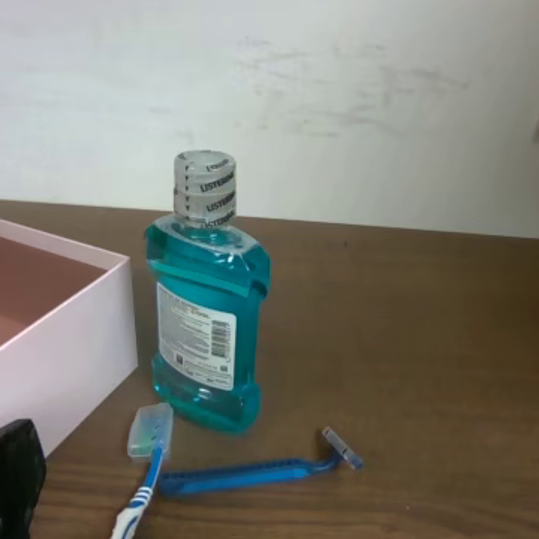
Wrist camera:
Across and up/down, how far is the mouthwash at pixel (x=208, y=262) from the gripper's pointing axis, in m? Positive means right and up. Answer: (-0.036, -0.032)
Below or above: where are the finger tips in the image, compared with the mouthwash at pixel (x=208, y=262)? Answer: below
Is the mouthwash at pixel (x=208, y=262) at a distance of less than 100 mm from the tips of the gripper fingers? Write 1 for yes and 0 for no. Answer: 0
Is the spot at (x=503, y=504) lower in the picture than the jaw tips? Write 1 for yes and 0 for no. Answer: 1
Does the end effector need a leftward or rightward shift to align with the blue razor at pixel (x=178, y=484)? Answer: left
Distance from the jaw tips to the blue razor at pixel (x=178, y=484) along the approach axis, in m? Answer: 0.123
